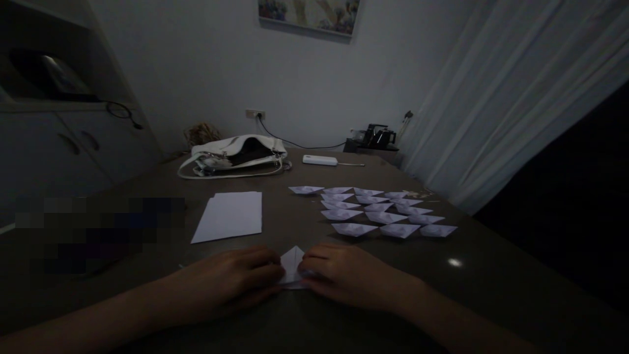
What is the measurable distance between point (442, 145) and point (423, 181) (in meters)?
0.392

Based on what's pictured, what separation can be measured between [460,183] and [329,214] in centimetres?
106.7

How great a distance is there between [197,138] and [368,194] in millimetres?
1376

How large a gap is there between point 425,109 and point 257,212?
1.702m

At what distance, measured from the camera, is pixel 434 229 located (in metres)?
0.332

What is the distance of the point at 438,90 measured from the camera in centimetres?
122.5

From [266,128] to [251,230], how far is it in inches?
52.95

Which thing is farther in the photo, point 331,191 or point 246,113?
point 246,113

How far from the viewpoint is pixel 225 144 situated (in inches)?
22.41

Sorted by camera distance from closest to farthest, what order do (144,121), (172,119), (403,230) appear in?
(403,230) < (144,121) < (172,119)

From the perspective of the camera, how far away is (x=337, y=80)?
4.015 ft

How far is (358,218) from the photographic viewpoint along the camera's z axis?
1.144 ft

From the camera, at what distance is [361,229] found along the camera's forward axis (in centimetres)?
30.3

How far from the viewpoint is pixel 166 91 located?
3.330ft

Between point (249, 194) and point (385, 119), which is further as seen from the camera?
point (385, 119)

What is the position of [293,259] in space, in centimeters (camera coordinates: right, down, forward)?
(-3.8, 16.7, 24.2)

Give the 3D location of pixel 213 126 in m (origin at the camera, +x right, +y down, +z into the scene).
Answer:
(-0.779, -0.515, 1.171)

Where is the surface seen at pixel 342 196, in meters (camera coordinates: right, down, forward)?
(0.065, 0.063, 0.411)

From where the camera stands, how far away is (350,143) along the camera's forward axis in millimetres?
1481

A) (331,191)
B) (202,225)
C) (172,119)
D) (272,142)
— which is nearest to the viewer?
(202,225)

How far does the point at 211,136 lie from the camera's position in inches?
46.67

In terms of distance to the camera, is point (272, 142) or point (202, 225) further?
point (272, 142)

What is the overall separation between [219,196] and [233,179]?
0.151m
